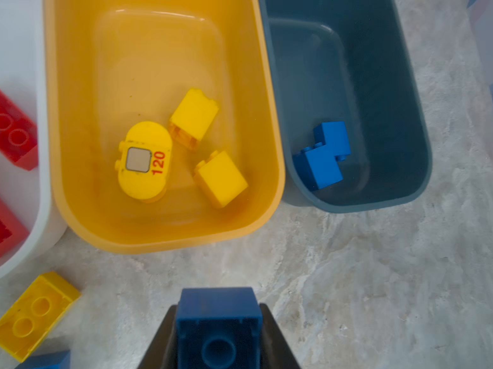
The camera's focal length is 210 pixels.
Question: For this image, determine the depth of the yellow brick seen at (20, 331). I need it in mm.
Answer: 156 mm.

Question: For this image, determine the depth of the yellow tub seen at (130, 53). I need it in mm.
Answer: 221 mm.

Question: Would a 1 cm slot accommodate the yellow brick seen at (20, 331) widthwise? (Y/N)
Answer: N.

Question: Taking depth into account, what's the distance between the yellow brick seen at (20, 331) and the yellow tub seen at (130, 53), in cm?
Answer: 24.6 cm.

